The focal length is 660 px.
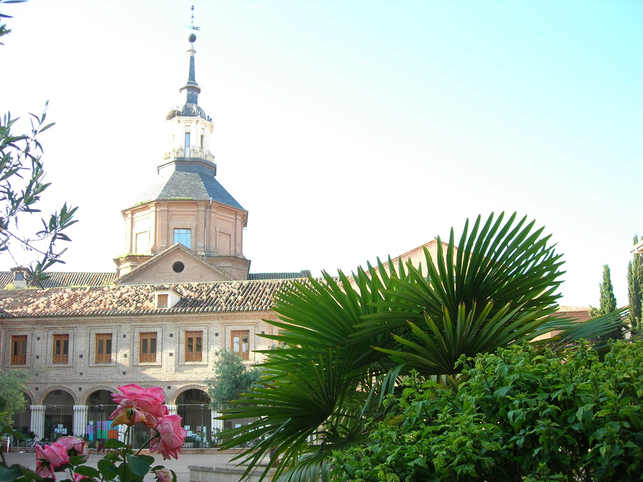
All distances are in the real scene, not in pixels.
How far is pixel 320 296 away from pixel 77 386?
29.3 m

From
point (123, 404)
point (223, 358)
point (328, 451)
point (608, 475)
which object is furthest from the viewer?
point (223, 358)

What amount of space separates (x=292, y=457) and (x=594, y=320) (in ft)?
8.34

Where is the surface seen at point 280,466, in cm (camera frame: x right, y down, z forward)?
(-30, 165, 483)

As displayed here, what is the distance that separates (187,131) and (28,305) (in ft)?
65.6

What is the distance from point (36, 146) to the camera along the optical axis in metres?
4.05

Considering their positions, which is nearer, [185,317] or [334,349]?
[334,349]

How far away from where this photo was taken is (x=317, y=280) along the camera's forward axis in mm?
5922

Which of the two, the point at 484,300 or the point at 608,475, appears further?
the point at 484,300

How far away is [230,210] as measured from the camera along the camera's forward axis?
45.3 meters

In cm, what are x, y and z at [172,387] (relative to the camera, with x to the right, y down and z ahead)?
(-692, 684, 3066)

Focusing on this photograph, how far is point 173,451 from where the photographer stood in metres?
3.34

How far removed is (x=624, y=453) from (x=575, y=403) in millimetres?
333

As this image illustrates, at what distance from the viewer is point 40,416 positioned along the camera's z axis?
3094 centimetres

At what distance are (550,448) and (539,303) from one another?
89.3 inches

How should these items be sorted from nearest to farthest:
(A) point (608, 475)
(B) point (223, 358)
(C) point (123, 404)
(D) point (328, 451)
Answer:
(A) point (608, 475) → (C) point (123, 404) → (D) point (328, 451) → (B) point (223, 358)

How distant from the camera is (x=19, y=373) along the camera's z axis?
30.5 m

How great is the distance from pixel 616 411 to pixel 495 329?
1.67m

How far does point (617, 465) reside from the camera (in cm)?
268

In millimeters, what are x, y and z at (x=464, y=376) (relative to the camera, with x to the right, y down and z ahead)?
(922, 876, 4258)

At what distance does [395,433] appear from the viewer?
3490 mm

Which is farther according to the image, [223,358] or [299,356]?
[223,358]

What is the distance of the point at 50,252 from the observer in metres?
4.00
